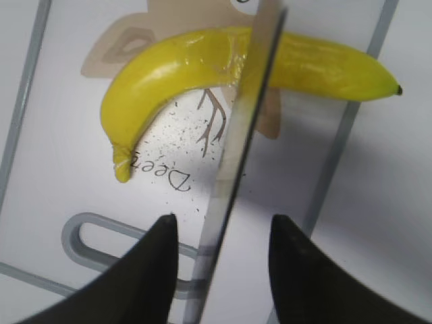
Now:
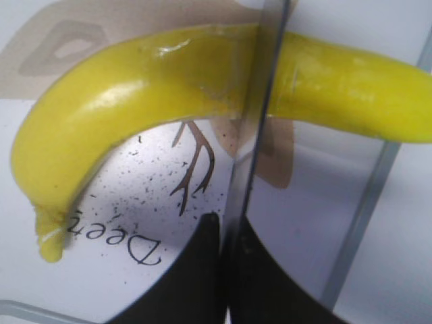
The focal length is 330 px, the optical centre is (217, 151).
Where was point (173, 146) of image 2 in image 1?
[198, 109]
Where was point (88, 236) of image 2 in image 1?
[143, 169]
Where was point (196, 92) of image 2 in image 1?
[209, 68]
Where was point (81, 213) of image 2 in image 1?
[139, 154]
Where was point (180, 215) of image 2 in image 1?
[203, 157]
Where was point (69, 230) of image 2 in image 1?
[131, 165]
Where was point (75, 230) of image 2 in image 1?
[135, 165]
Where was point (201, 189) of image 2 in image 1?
[217, 139]
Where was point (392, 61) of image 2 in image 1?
[336, 45]
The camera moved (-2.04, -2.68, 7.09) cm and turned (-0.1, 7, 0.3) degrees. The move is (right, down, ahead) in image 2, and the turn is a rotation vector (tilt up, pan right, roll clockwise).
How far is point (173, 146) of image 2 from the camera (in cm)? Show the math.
In image 1: (198, 109)
Lens distortion: small
With the camera's turn undone = (198, 109) rotated by (0.1, -7, -0.3) degrees = (157, 108)
Parallax in y = 108 - 146 = -38 px
Pixels from centre = 108 - 151 = -43 px
Depth = (focal length * move down - pixels from centre * move ahead) / parallax = (330 * (-2.68) - (-43) * 7.09) / (-38) = (-884.4 - (-304.87)) / (-38) = -579.53 / (-38) = 15.3 cm
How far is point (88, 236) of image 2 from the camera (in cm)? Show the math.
In image 1: (143, 169)
Lens distortion: small
With the camera's turn undone = (143, 169) rotated by (0.1, -7, -0.3) degrees = (99, 170)
Parallax in y = 170 - 236 = -66 px
Pixels from centre = 170 - 151 = 19 px
Depth = (focal length * move down - pixels from centre * move ahead) / parallax = (330 * (-2.68) - 19 * 7.09) / (-66) = (-884.4 - 134.71) / (-66) = -1019.11 / (-66) = 15.4 cm
